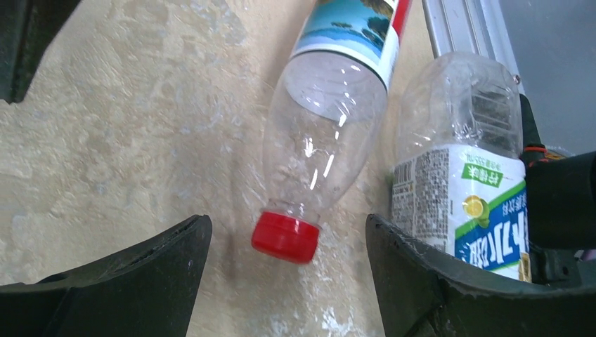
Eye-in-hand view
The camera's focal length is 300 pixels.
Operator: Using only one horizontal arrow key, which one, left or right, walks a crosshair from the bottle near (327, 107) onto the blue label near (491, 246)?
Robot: right
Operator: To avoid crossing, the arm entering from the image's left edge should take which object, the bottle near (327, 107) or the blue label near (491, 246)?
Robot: the bottle
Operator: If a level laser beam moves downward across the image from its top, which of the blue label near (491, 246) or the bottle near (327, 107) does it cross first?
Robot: the bottle
